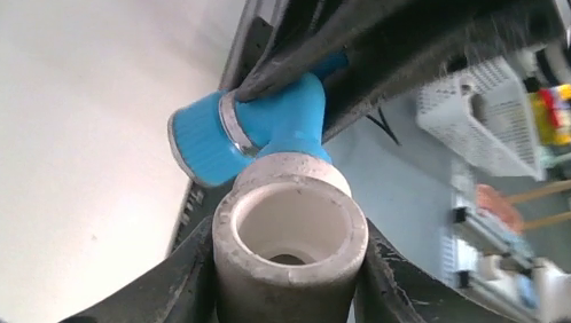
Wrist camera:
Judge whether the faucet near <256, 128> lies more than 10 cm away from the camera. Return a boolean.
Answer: true
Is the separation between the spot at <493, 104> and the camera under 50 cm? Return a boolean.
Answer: false
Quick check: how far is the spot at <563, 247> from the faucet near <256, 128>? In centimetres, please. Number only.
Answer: 377.8
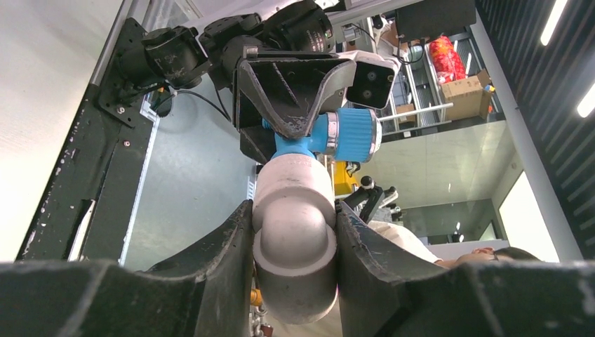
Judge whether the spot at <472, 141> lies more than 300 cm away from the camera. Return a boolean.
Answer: true
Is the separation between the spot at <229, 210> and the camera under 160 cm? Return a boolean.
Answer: true
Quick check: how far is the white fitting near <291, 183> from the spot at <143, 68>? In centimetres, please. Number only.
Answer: 46.1
